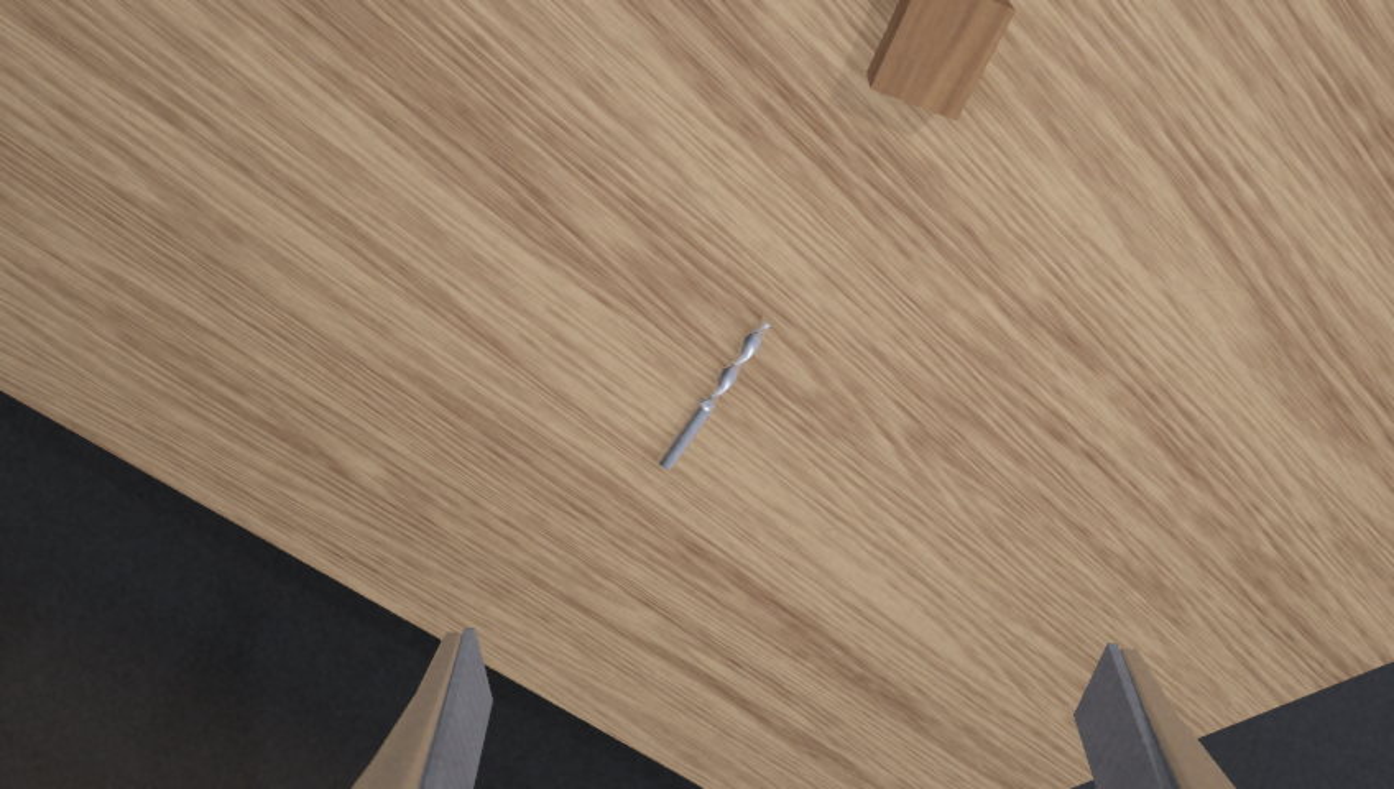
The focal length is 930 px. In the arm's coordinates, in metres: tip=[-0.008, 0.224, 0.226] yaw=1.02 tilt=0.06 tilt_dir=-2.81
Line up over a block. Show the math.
Block: pixel (937, 51)
Spot straight below the gripper: (781, 75)
Gap right in the picture ~ 0.047 m
Gap up in the picture ~ 0.014 m
Picture right, in the arm's axes = (cos(yaw), sin(yaw)) = (cos(1.02), sin(1.02)) = (0.523, 0.852)
Picture up, in the arm's axes = (-sin(yaw), cos(yaw)) = (-0.852, 0.523)
Move = gap right * picture right + gap up * picture up = 0.047 * (0.523, 0.852) + 0.014 * (-0.852, 0.523) = (0.013, 0.047) m
Goal = tip + move = (-0.008, 0.224) + (0.013, 0.047) = (0.005, 0.271) m
Distance to move = sqrt(0.013**2 + 0.047**2) = 0.049 m
Lined up before the move (within 0.02 m)? 0.049 >= 0.02, so no
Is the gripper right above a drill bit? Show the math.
Drill bit: pixel (710, 400)
Spot straight below the gripper: (781, 75)
Gap right in the picture ~ -0.022 m
Gap up in the picture ~ -0.134 m
Picture right, in the arm's axes = (cos(yaw), sin(yaw)) = (cos(1.02), sin(1.02)) = (0.523, 0.852)
Picture up, in the arm's axes = (-sin(yaw), cos(yaw)) = (-0.852, 0.523)
Move = gap right * picture right + gap up * picture up = -0.022 * (0.523, 0.852) + (-0.134) * (-0.852, 0.523) = (0.103, -0.089) m
Goal = tip + move = (-0.008, 0.224) + (0.103, -0.089) = (0.095, 0.135) m
Distance to move = sqrt(0.103**2 + (-0.089)**2) = 0.136 m
Lined up (within 0.02 m)? 0.136 >= 0.02, so no
